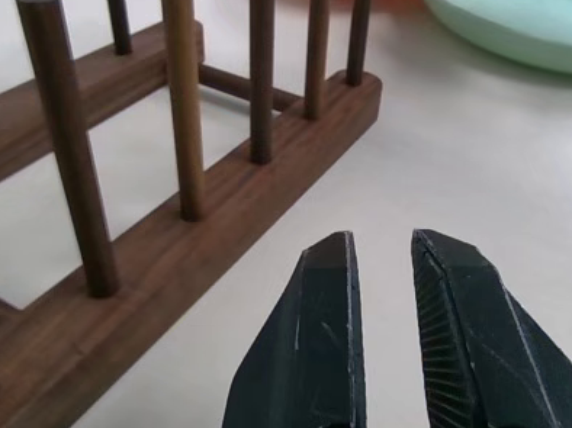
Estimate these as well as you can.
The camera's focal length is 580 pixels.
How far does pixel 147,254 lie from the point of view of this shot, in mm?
About 171 mm.
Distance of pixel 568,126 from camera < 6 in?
No.
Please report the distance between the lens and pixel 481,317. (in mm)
About 70 mm.
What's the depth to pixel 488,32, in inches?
About 12.5 in.
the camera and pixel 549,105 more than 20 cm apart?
Yes.
